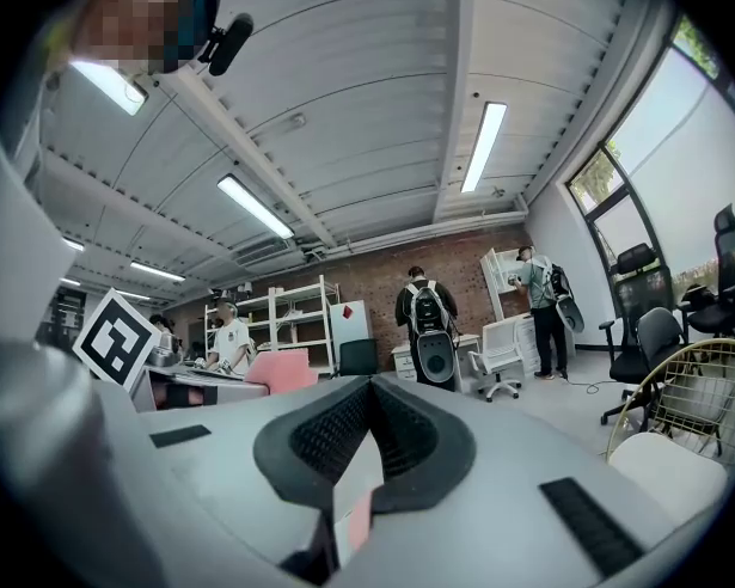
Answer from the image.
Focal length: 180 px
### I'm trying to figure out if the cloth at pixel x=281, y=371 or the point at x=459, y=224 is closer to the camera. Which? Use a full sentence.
The nearer to the camera, of the cloth at pixel x=281, y=371 and the point at x=459, y=224, is the cloth at pixel x=281, y=371.

